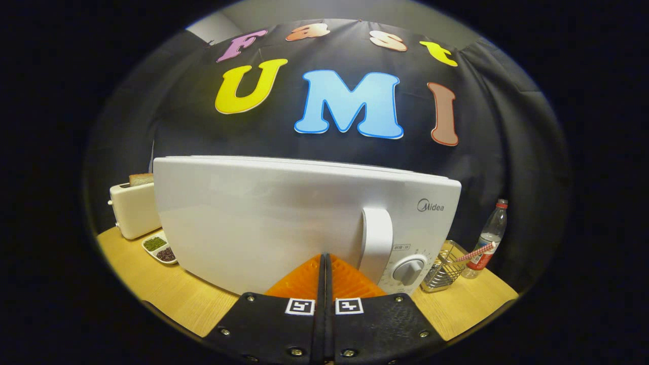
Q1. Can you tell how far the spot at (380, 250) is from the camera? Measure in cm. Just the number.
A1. 10

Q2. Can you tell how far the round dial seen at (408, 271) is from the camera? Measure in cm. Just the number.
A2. 13

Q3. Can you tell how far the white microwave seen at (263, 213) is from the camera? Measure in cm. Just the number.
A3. 13

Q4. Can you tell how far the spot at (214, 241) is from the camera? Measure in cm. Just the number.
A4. 14

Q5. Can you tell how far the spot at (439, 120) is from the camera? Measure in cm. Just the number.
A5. 45

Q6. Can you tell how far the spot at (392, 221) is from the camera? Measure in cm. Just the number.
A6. 13

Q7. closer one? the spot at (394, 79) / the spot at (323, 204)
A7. spot at (323, 204)

